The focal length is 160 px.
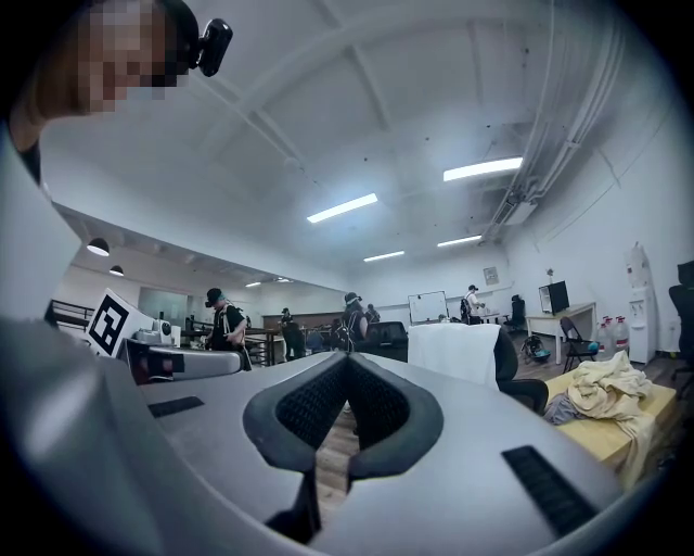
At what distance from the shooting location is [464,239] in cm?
400.8

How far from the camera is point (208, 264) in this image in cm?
514.4

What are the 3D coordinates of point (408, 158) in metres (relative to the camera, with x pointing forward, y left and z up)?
(2.620, -1.147, 2.207)

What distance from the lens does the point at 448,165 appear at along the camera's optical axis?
2648 mm

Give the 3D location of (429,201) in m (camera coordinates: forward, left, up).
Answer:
(3.655, -2.058, 1.827)

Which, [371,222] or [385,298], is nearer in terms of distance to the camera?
[371,222]

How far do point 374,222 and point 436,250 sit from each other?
2.762 meters

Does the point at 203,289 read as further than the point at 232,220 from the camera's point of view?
Yes

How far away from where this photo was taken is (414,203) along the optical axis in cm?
376.4

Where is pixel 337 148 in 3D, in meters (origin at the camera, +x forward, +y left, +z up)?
(2.456, 0.176, 2.215)

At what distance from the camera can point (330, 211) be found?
272.2 centimetres

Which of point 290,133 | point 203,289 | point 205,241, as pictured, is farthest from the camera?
point 203,289

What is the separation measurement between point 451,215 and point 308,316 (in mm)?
5947

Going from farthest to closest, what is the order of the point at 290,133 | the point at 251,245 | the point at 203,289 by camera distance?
the point at 203,289
the point at 251,245
the point at 290,133

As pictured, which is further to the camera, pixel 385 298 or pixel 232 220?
pixel 385 298

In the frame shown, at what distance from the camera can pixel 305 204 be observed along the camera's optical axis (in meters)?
3.781

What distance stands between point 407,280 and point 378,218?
265.9 centimetres

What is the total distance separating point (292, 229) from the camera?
186.60 inches

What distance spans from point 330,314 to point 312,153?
16.377 feet

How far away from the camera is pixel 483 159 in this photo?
2315 millimetres

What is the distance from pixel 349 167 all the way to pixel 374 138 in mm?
752

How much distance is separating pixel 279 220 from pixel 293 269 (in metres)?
1.472

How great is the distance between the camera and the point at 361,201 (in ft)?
8.229
